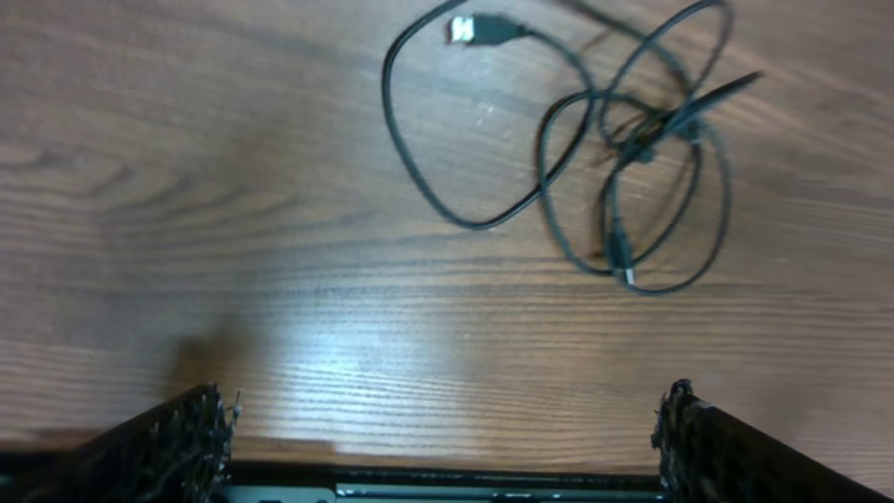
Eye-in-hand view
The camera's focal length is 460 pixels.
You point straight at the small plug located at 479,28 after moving 18 millimeters right and 73 millimeters up.
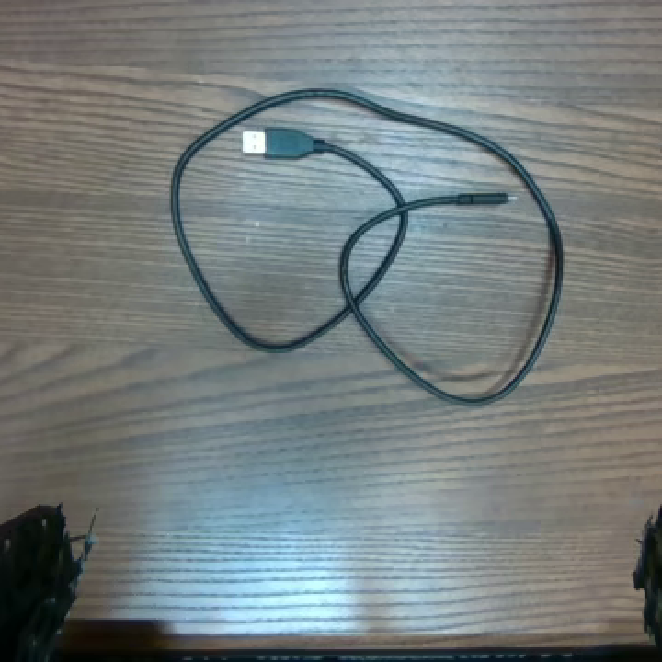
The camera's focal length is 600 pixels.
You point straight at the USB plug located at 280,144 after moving 50 millimeters left and 18 millimeters up.
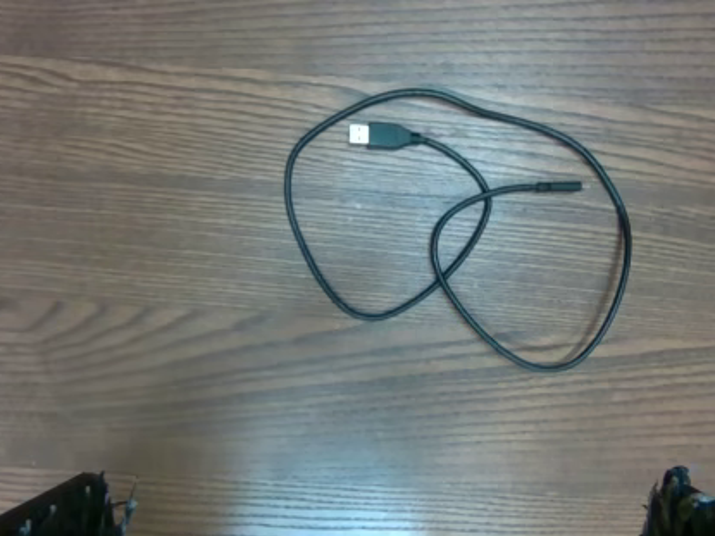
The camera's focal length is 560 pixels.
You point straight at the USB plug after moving 0 millimeters right and 12 millimeters up.
